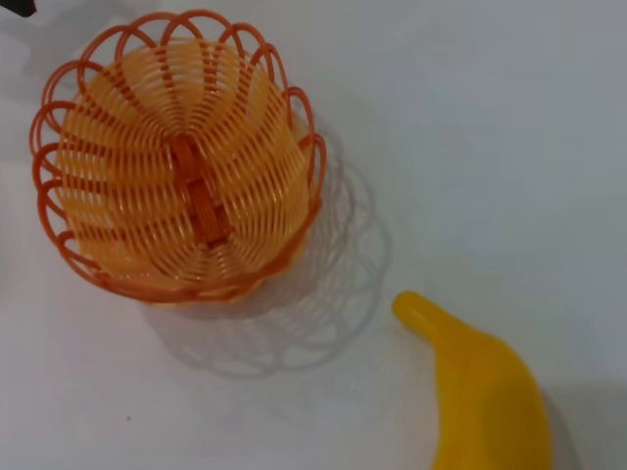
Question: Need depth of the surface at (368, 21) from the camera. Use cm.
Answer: 35.8 centimetres

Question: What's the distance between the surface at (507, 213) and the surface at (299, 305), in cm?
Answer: 10.1 centimetres

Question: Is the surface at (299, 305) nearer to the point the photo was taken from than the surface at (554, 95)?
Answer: yes

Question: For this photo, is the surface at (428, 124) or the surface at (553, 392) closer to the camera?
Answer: the surface at (553, 392)

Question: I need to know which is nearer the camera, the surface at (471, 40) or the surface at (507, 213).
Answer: the surface at (507, 213)

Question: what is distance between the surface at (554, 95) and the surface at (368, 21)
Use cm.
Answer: 12.1 centimetres

